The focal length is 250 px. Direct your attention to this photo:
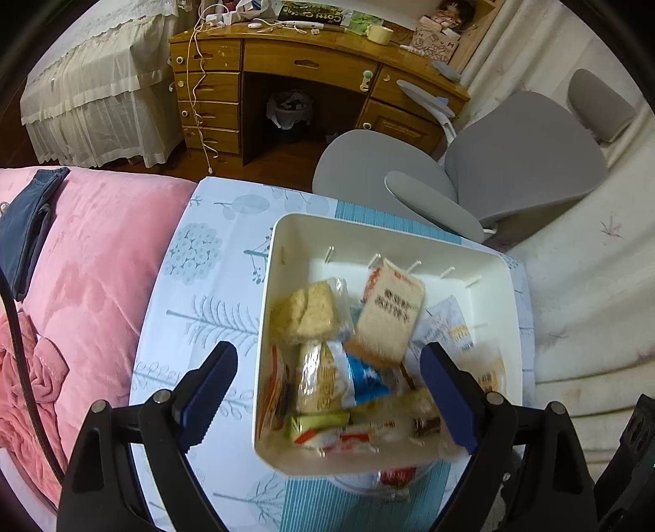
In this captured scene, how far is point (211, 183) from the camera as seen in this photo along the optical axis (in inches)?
13.62

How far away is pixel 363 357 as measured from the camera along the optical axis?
0.776ft

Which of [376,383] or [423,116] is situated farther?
[423,116]

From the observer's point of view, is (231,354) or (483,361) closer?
(231,354)

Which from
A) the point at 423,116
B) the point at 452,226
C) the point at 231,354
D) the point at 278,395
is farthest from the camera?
the point at 423,116

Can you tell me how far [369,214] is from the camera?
0.382 m

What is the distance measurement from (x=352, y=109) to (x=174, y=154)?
40.75 inches

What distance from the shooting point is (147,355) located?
0.240 meters

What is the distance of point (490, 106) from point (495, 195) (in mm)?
424

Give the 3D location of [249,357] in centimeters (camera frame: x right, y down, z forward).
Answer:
(-8.9, 9.2, 27.0)

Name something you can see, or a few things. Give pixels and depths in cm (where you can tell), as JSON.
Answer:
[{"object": "white bin", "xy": [283, 233], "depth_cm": 25.6}, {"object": "beige cracker pack", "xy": [389, 315], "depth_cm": 26.1}, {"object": "pink blanket", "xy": [94, 266]}, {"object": "grey chair", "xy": [491, 172], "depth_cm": 51.5}, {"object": "red-wrapped snack", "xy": [393, 479], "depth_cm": 21.8}, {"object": "blue-ended pack", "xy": [364, 377], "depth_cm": 23.5}]

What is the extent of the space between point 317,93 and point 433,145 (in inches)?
30.13

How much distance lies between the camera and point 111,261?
379mm

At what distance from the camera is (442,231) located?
1.328ft

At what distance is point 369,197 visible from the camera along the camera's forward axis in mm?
665

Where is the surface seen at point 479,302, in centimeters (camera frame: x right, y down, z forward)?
(24.2, 3.9, 34.2)

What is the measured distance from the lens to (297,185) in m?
1.231

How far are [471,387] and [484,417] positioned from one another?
0.015 meters
